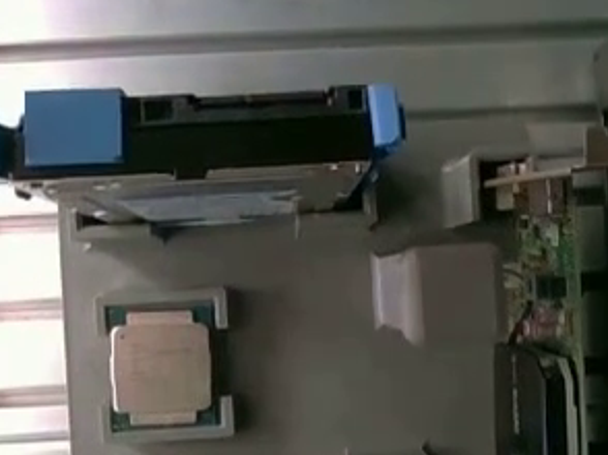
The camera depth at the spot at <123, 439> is 353 millimeters.
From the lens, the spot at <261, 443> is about 365 millimeters away.
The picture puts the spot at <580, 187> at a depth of 388 millimeters.
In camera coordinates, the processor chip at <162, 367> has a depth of 352 millimeters.
